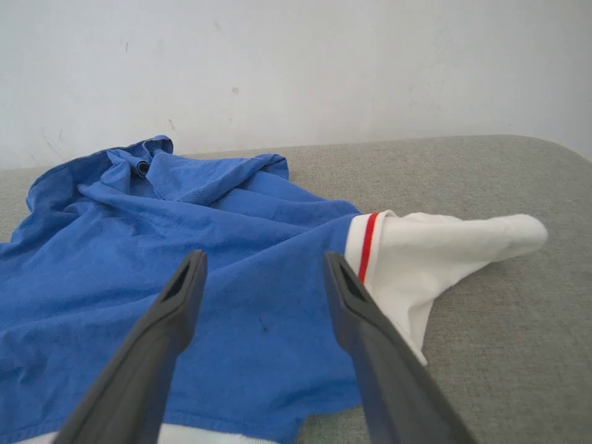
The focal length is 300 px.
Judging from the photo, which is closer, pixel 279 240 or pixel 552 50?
pixel 279 240

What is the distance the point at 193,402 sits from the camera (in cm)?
16.4

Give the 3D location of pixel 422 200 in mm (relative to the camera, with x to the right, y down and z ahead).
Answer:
(113, -19, 289)

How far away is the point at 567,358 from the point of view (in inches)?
7.09

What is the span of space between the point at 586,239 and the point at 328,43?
0.36m

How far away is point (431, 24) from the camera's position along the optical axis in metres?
0.41

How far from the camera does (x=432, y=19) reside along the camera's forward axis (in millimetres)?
402

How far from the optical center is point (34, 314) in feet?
0.66

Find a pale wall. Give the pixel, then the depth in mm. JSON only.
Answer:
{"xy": [267, 61], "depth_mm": 442}

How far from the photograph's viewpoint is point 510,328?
194 millimetres

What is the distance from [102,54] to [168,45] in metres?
0.11

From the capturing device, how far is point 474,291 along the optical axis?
21.3cm

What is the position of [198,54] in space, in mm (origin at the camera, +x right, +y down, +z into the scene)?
(-145, -249, 436)

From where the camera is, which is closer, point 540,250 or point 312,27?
point 540,250

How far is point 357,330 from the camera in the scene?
0.08m

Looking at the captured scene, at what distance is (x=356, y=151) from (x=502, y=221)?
0.21 meters

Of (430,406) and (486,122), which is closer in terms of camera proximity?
(430,406)

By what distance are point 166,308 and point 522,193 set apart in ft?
1.09
